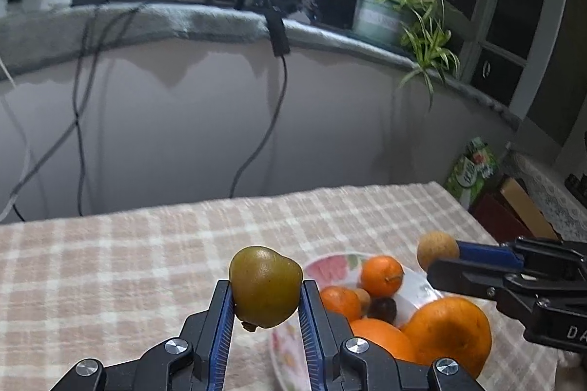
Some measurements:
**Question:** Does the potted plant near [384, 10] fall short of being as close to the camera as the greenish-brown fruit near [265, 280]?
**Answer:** yes

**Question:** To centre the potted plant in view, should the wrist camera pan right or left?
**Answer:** right

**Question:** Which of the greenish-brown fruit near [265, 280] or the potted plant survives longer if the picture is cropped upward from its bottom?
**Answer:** the potted plant

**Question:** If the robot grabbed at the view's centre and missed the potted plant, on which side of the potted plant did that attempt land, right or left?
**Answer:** left

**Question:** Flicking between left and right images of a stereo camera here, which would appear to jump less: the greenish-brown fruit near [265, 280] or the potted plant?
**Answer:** the potted plant

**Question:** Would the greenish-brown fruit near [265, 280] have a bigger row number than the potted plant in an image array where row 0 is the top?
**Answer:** yes

